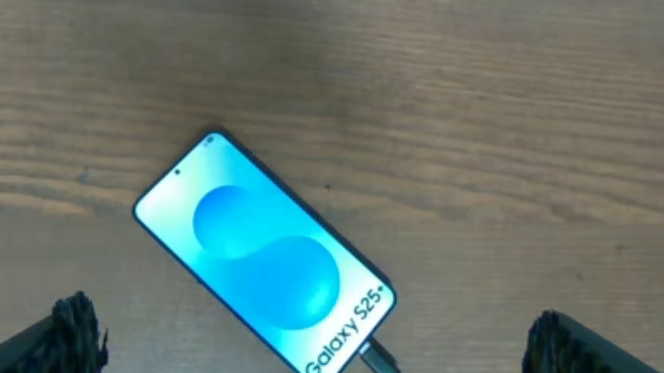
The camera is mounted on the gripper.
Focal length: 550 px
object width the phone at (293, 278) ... 7.6 centimeters
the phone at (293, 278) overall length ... 15.6 centimeters
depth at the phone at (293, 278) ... 32.4 centimeters
